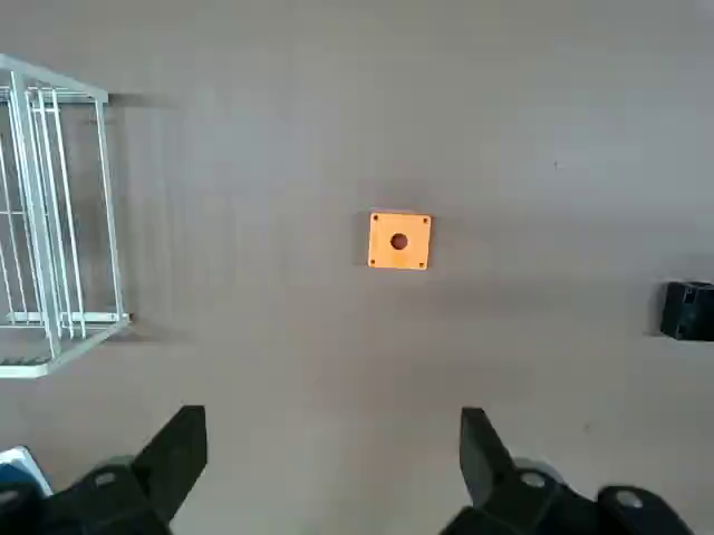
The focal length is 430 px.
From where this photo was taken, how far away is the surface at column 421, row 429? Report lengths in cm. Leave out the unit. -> 65.2
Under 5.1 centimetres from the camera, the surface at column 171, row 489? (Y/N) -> N.
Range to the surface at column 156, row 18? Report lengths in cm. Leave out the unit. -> 54.2
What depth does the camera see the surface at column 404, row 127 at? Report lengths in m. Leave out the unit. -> 0.568
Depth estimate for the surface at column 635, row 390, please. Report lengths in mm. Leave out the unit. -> 639
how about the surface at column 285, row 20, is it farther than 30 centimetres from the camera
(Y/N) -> Y.
